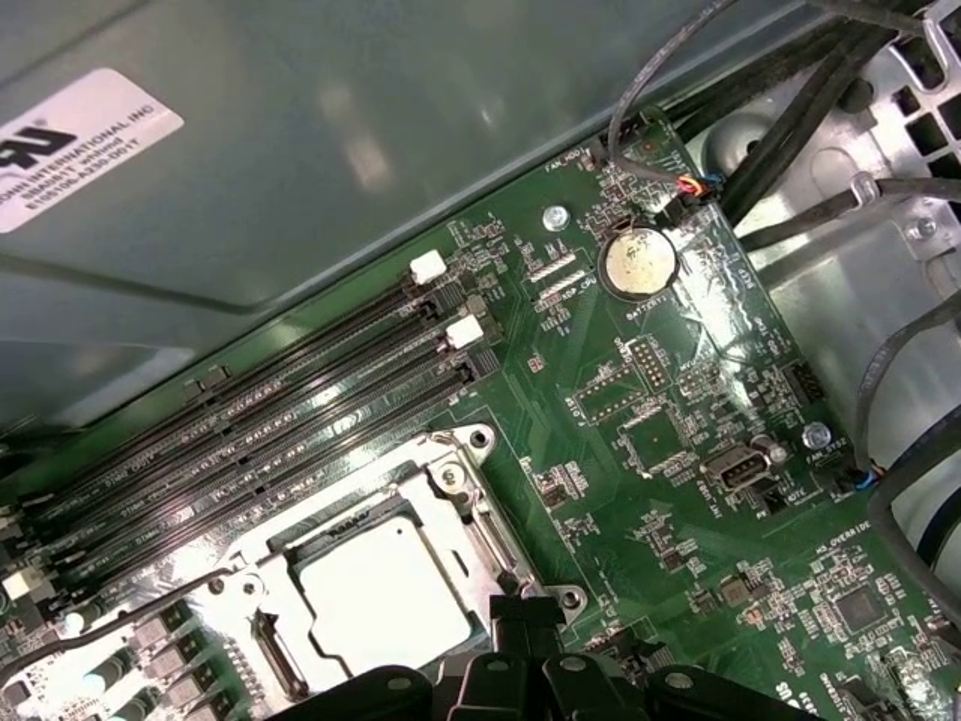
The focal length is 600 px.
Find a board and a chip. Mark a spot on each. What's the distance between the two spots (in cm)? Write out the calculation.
Board: at (766, 585), depth ≈ 17.7 cm
Chip: at (859, 609), depth ≈ 17.6 cm
Difference across the image ≈ 2.8 cm
Depth difference = 17.7 - 17.6 = 0.1 cm
Total distance = sqrt(difference across the image^2 + depth difference^2) = sqrt(2.8^2 + 0.1^2) = 2.8 cm
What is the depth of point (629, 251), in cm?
17.2
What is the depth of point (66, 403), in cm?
17.4
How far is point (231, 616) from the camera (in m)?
0.183
